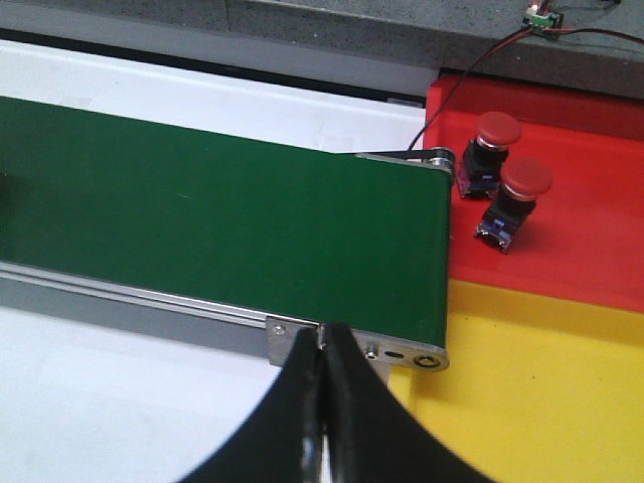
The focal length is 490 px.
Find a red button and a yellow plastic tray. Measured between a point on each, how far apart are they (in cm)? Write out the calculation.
Red button: at (499, 130), depth ≈ 40.9 cm
Yellow plastic tray: at (537, 401), depth ≈ 34.7 cm
Offset in the image plane ≈ 20.1 cm
Depth offset = 40.9 - 34.7 = 6.2 cm
Straight-line distance = √(offset in the image plane² + depth offset²) = √(20.1² + 6.2²) = 21.0 cm
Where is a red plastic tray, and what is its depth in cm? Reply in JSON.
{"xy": [576, 251], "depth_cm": 42.9}
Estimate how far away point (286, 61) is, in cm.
54.2
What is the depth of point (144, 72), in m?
0.557
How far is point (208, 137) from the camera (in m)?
0.396
